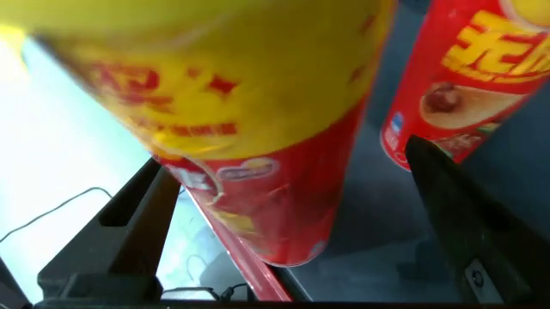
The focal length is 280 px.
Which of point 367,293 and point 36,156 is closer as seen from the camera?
point 367,293

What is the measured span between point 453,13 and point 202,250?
1138mm

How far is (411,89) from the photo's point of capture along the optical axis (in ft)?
0.562

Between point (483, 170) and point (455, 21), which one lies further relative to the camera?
point (483, 170)

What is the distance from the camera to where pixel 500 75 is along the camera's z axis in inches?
5.06

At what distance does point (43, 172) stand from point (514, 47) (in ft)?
5.486

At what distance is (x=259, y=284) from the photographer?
21.2 cm

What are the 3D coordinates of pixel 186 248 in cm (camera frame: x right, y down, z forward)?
(-34.2, 37.6, 112.6)

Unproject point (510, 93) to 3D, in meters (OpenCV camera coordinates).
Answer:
(0.115, -0.030, 0.136)

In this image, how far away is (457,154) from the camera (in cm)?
19.2

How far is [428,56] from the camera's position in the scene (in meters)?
0.146

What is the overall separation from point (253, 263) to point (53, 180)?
1457 millimetres

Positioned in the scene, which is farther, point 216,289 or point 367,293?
point 216,289

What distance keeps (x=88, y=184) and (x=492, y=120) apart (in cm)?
144.7

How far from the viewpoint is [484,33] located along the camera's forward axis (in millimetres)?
118

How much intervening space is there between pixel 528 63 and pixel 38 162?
5.660ft

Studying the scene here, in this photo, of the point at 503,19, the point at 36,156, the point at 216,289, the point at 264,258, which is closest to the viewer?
the point at 503,19

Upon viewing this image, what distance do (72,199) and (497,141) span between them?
4.810 feet

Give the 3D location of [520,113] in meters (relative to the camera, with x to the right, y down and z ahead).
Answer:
(0.211, -0.035, 0.238)

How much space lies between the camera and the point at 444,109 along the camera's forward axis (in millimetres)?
159

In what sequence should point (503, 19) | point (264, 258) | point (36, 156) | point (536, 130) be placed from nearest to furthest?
point (503, 19) < point (264, 258) < point (536, 130) < point (36, 156)

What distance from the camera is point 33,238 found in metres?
1.167

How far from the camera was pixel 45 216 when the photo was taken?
1210 millimetres
